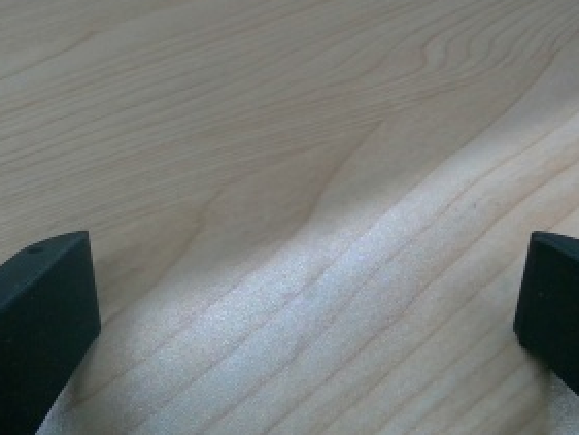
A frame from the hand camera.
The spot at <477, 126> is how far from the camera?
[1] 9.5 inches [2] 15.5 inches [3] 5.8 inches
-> [3] 5.8 inches
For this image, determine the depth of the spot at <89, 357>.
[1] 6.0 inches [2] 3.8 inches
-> [2] 3.8 inches
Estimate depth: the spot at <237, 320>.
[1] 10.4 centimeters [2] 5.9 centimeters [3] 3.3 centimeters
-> [1] 10.4 centimeters
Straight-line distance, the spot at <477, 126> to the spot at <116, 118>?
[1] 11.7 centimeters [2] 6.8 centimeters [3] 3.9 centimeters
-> [1] 11.7 centimeters
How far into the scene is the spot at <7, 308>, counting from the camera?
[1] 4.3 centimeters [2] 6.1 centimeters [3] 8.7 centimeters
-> [2] 6.1 centimeters
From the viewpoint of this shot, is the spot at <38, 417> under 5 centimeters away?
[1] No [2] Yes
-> [1] No
